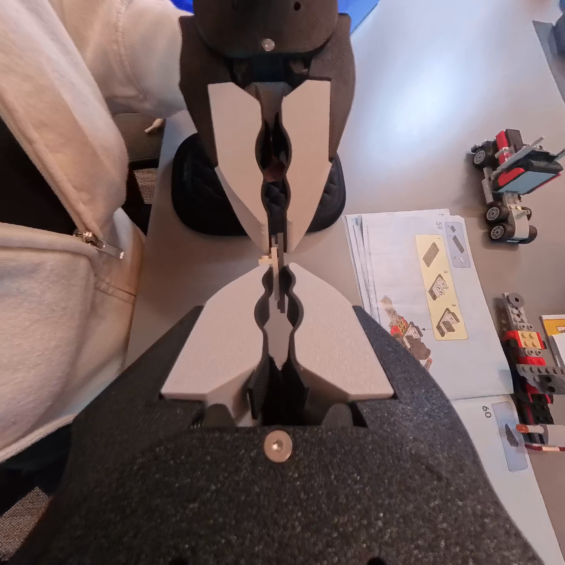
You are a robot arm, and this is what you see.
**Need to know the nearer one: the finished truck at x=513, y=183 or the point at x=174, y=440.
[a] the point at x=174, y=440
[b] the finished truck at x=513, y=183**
a

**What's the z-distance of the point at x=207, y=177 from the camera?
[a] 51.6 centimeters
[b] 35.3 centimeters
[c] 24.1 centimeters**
c

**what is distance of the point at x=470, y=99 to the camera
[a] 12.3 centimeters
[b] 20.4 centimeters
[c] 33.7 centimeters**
c

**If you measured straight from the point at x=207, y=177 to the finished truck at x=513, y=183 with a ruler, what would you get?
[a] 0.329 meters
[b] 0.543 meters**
a

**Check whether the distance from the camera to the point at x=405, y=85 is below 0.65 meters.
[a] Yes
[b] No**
a

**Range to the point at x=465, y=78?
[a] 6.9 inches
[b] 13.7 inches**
b

